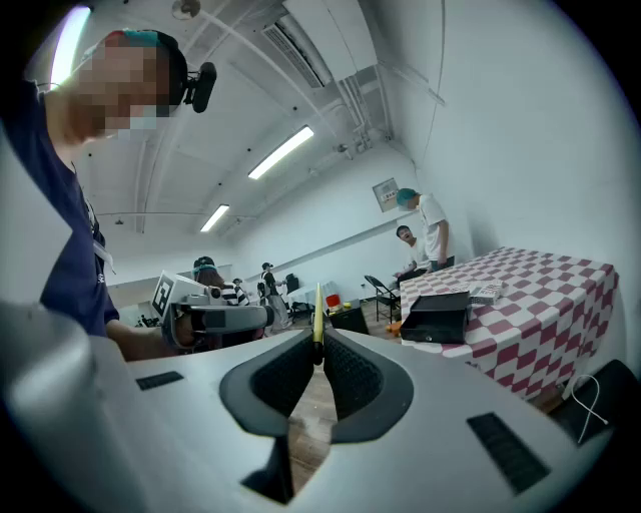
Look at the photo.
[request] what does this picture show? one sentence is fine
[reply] it's a fisheye view from a gripper in a white-walled room, with several people around and a table covered in a checkered cloth on the right.
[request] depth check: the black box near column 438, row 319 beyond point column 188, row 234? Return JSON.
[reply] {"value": false}
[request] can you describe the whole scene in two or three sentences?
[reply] a gripper's dark jaws are in the foreground, with a thin yellow object at their tips, in a white room with exposed pipes and tube lights. a person in a navy shirt with a blurred face stands close by on the left, and several other people are further back. on the right there's a table with a checkered cloth and a black box-like item on it.
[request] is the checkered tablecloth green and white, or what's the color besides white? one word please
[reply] red
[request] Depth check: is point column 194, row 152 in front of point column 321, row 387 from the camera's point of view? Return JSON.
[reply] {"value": false}
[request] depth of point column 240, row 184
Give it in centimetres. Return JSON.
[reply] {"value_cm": 292}
